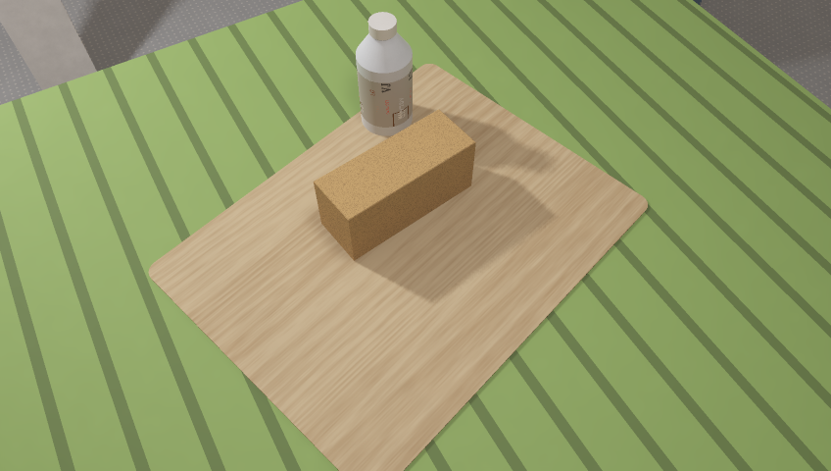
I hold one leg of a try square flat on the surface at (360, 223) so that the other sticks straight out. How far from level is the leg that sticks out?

0°

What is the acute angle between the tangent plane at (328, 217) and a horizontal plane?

90°

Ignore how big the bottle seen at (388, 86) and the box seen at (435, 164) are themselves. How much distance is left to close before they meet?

5 cm

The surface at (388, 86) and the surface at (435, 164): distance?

12 cm

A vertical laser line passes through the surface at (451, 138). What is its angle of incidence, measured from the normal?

0°

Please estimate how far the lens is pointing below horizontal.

56°

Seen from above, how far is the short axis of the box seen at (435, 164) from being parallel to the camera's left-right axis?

52°

